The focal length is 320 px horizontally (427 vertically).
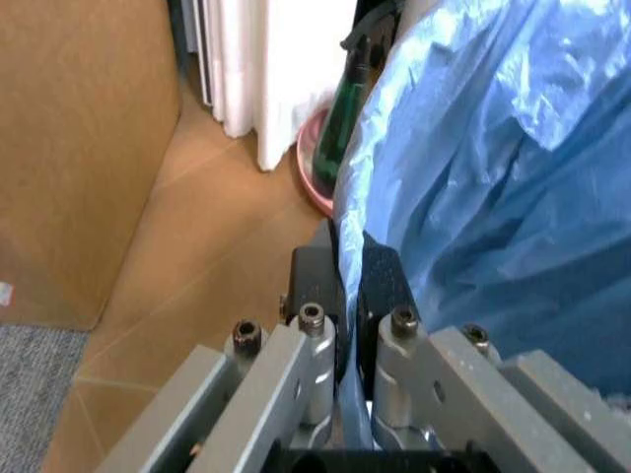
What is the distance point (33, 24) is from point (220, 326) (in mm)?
294

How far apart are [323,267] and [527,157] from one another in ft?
0.541

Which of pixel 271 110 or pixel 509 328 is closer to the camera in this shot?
pixel 509 328

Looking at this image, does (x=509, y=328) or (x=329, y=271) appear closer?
(x=329, y=271)

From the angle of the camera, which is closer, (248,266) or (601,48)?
(601,48)

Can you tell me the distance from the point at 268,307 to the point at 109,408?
20.7 cm

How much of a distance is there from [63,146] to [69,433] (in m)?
0.243

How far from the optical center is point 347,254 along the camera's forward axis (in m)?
0.104

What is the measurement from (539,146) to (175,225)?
1.490 ft

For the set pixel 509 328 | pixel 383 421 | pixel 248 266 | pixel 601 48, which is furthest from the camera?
pixel 248 266

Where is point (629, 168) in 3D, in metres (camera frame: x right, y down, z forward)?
(0.183, -0.030, 0.183)

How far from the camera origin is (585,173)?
0.196 metres

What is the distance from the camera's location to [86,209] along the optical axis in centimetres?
35.3

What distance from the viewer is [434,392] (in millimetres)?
77

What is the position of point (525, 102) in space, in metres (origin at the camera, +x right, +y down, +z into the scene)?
(0.123, -0.058, 0.182)

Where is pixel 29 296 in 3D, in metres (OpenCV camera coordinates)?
(-0.307, 0.047, 0.340)

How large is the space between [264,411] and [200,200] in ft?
1.561

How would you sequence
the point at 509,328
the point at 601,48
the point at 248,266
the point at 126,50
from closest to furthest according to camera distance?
1. the point at 601,48
2. the point at 509,328
3. the point at 126,50
4. the point at 248,266

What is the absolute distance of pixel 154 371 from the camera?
0.392m

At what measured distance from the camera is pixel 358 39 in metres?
0.386

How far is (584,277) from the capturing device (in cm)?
20.8

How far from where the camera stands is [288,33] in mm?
428

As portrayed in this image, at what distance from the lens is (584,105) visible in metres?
0.180
